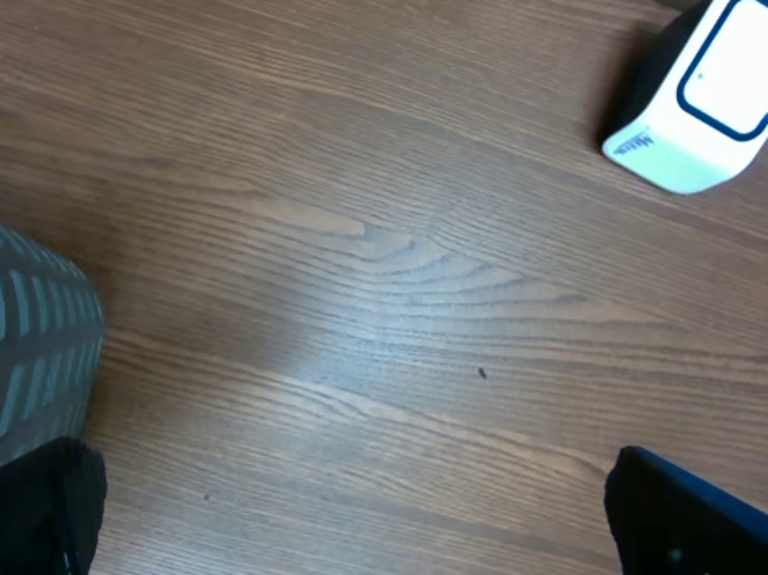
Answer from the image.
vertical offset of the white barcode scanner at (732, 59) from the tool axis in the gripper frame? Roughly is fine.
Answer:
5 centimeters up
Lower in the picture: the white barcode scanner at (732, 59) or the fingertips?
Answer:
The fingertips
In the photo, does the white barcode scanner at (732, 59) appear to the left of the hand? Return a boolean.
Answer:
False
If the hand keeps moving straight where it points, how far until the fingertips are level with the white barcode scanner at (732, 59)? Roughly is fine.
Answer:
32 centimeters
